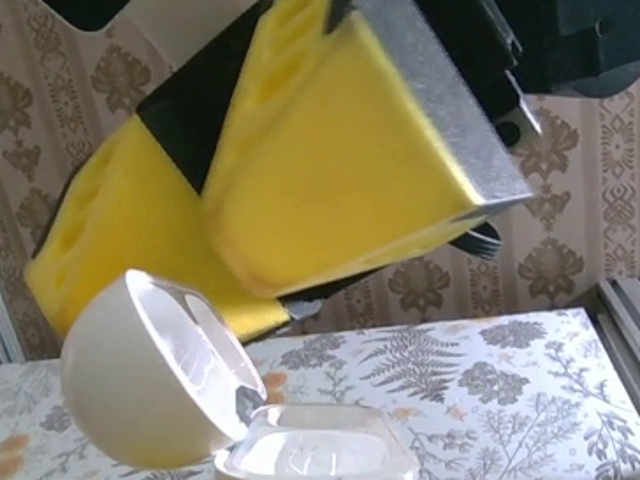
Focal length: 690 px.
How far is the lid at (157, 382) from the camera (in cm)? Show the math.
Physical size ≈ 2.0 cm
Endpoints: (93, 300), (213, 452)
Apparent size = sqrt((213 - 93)^2 + (452 - 300)^2) = 194 px
Depth = focal length * physical size / apparent size = 690 * 2.0 / 194 = 7.1 cm
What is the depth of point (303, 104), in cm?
9.2
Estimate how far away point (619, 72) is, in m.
0.240
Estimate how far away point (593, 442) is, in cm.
49.0
